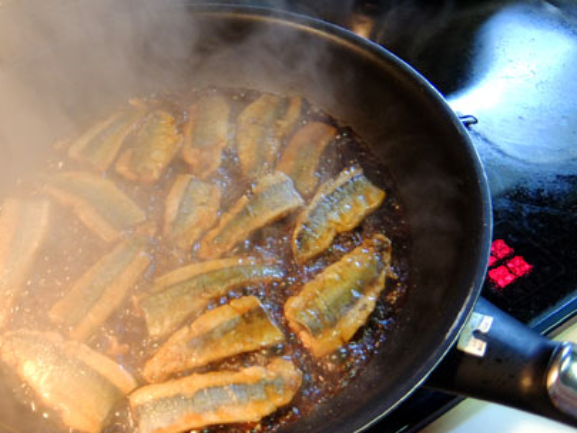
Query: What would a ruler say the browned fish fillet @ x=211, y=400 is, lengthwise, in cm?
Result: About 8.0cm, I think.
